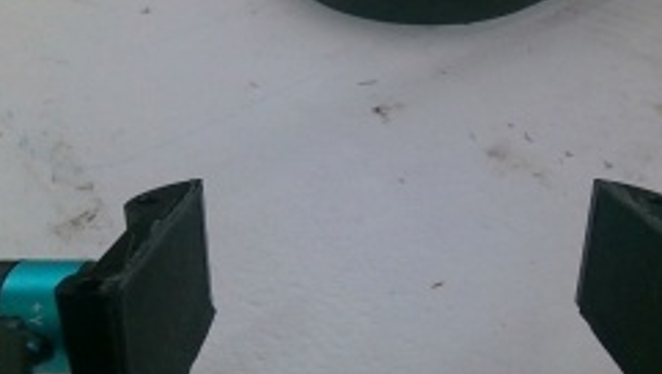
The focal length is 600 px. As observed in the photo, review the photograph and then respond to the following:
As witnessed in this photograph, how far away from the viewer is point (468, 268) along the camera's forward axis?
17.8 cm

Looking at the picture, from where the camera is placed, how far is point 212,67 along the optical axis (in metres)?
0.275

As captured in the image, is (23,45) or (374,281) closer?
(374,281)

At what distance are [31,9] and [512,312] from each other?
300 millimetres

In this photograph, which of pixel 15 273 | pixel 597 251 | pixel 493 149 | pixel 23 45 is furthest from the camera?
pixel 23 45

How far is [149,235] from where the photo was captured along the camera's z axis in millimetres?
85

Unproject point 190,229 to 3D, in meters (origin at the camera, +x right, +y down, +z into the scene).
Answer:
(-0.023, 0.007, 0.097)

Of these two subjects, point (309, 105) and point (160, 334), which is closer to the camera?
point (160, 334)

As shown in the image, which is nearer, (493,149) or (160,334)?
(160,334)

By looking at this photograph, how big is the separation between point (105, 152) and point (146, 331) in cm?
16.6

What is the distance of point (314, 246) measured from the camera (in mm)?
187

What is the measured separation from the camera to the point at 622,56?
26.9 cm

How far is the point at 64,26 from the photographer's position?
0.314 meters

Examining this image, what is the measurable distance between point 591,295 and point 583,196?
0.098 m

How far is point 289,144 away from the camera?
0.229 m

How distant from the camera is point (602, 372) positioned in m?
0.150

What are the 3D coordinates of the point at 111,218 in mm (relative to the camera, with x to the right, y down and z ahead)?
(-74, 11, 202)

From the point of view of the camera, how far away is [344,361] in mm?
155

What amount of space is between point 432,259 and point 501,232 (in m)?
0.026

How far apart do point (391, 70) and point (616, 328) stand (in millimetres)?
188

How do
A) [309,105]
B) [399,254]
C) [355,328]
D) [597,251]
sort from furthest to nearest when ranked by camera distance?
[309,105] → [399,254] → [355,328] → [597,251]

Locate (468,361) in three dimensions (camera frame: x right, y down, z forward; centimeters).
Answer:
(3.6, 4.6, 15.4)
